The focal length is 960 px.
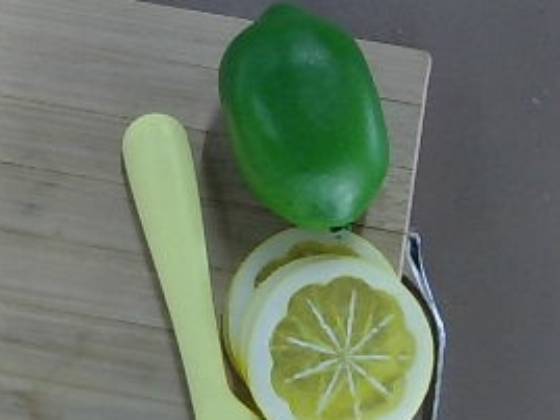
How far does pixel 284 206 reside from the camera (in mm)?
294

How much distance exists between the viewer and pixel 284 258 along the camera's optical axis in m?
0.314

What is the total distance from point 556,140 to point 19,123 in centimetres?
19.0

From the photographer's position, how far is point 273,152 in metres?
0.286

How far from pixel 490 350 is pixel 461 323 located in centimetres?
1.3

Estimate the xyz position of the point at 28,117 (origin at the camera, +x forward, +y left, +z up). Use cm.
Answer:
(32.6, 8.7, 3.2)

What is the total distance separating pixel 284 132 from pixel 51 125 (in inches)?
3.55

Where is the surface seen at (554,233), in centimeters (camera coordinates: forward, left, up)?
(34.2, -9.7, -0.8)

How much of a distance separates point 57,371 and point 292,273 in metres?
0.083

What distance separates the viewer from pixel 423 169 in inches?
13.50

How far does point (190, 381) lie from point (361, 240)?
0.233 feet

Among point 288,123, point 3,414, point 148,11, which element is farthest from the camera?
point 148,11

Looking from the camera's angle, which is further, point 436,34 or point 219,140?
point 436,34

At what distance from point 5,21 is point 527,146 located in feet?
0.625

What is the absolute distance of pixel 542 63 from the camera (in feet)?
1.149

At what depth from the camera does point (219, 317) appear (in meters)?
0.316

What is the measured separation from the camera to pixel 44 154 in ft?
1.066

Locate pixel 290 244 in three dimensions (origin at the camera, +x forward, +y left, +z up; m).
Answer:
(0.315, -0.003, -0.011)

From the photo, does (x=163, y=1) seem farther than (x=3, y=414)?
Yes

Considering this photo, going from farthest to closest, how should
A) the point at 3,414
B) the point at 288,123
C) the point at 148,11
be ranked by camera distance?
the point at 148,11, the point at 3,414, the point at 288,123

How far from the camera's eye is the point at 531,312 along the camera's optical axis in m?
0.338

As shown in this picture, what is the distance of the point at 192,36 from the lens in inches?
13.12

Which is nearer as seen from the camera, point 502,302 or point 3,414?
point 3,414
